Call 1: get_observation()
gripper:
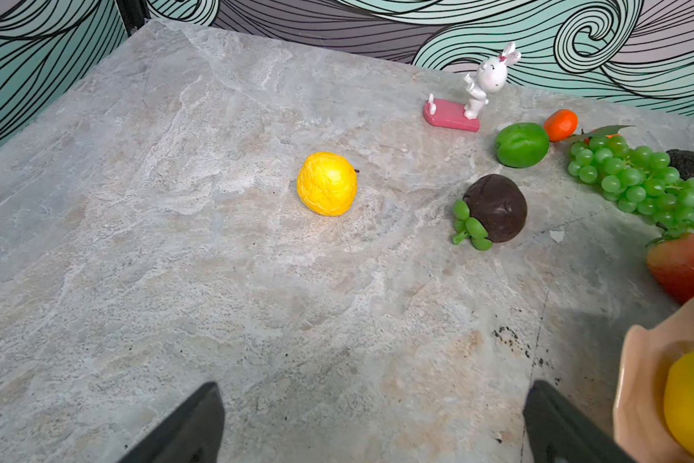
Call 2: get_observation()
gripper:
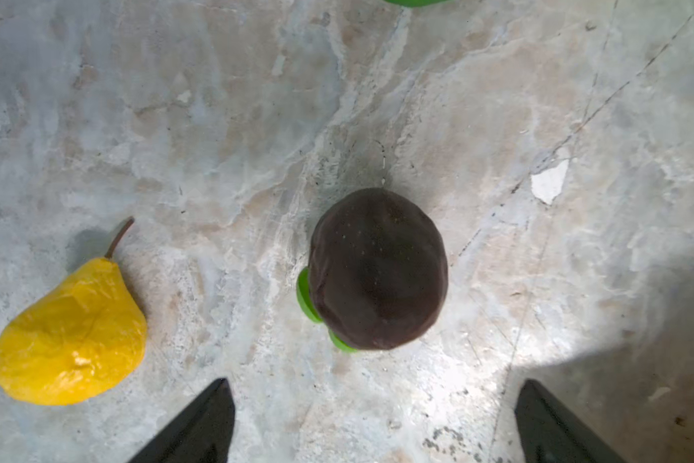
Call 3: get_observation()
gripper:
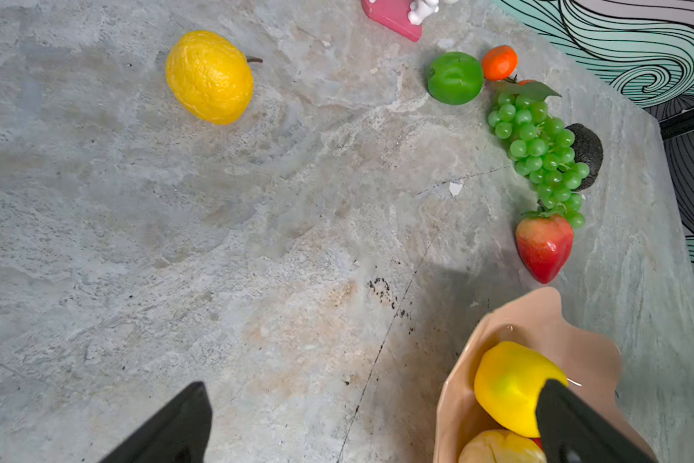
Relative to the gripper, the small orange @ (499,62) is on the right.
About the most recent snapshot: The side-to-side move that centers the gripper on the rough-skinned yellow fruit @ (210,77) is 4.0 inches to the left.
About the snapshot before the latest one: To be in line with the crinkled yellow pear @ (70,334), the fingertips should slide 5.5 inches to the left.
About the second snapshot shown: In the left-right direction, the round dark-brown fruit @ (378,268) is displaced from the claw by 0.1 inches to the right.
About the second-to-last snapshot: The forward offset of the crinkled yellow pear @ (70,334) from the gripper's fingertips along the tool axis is 2.1 inches.
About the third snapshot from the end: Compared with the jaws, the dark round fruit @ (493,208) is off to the right.
